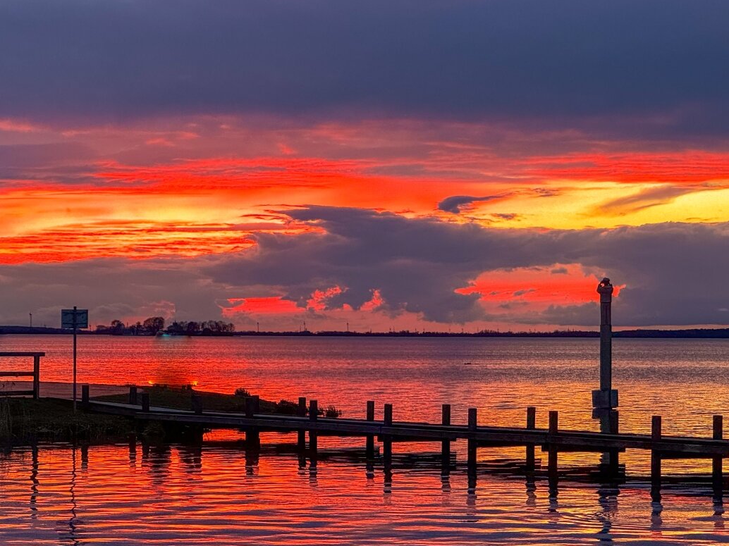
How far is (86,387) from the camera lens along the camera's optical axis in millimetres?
48502

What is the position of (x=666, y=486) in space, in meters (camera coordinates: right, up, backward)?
(8.20, -5.80, -34.56)

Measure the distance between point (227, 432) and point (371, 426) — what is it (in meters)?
13.9

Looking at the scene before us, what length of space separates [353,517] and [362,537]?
328cm

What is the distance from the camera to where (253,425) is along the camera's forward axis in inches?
1694

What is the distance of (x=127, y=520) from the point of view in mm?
25302

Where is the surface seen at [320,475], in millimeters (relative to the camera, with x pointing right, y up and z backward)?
(-1272, -5851, -36955)

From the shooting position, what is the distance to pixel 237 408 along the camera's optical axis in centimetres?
5355

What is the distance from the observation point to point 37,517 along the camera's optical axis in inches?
1008

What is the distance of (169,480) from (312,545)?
12108 mm

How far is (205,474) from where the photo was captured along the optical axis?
35.9 metres

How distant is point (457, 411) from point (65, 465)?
38830mm

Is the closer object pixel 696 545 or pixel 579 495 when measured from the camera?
pixel 696 545

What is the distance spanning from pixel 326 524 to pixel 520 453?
20603 mm

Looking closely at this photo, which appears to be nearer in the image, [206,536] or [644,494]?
[206,536]

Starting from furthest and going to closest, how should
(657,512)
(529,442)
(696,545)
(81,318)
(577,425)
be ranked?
(577,425) > (81,318) > (529,442) > (657,512) > (696,545)

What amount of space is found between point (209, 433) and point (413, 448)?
9775 mm

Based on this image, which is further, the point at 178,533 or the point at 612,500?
the point at 612,500

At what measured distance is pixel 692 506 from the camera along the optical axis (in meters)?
29.9

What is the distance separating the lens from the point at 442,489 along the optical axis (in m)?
33.1

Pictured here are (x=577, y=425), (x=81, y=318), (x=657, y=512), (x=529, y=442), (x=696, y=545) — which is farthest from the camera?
(x=577, y=425)

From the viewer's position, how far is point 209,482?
33528 millimetres

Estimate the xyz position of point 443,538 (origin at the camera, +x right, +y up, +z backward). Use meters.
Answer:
(1.45, -4.86, -23.35)
